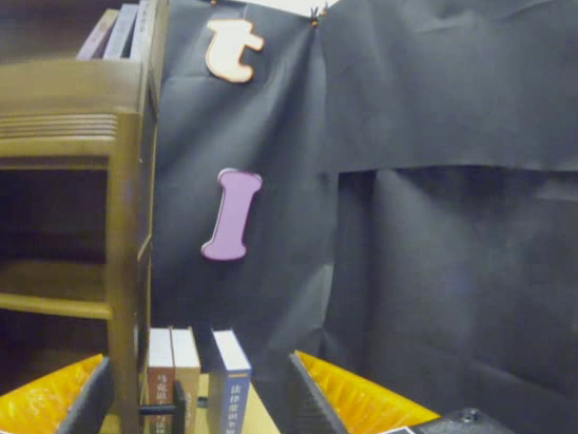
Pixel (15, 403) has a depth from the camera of 2.7 in.
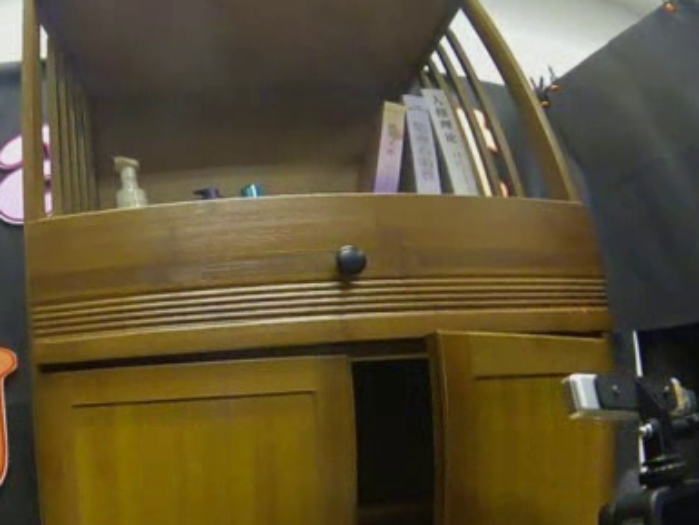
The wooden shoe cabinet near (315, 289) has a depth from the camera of 19.1 in.
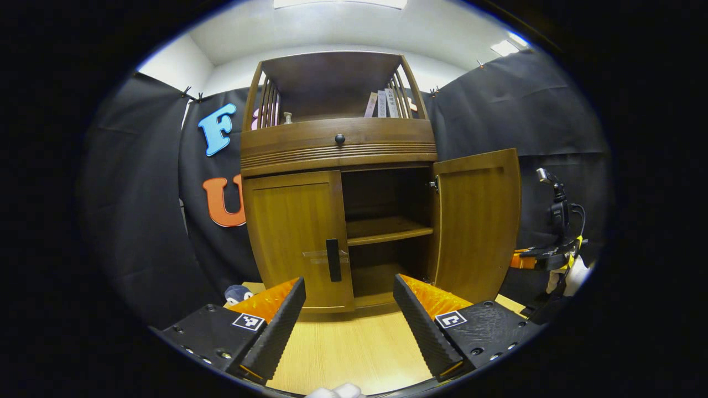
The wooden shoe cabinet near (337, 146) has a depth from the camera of 16.5 in.
